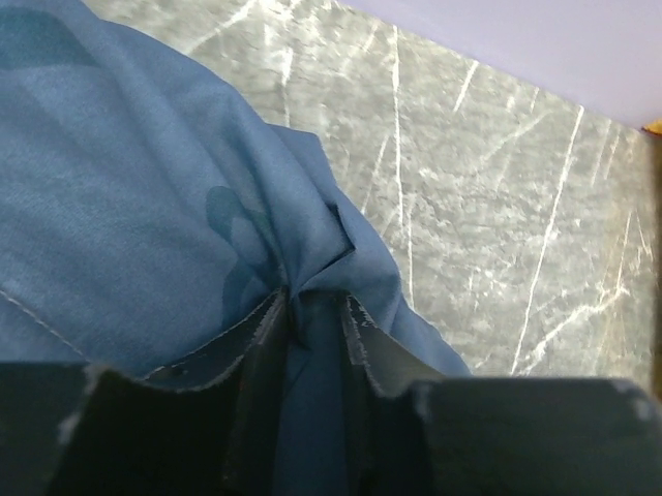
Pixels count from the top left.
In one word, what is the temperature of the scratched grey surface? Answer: Unknown
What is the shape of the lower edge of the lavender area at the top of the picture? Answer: A straight, slanting line
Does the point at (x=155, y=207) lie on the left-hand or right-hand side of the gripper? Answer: left
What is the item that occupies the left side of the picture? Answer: A piece of blue fabric
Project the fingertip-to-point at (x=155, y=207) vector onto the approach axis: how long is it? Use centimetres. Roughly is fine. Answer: 4 cm
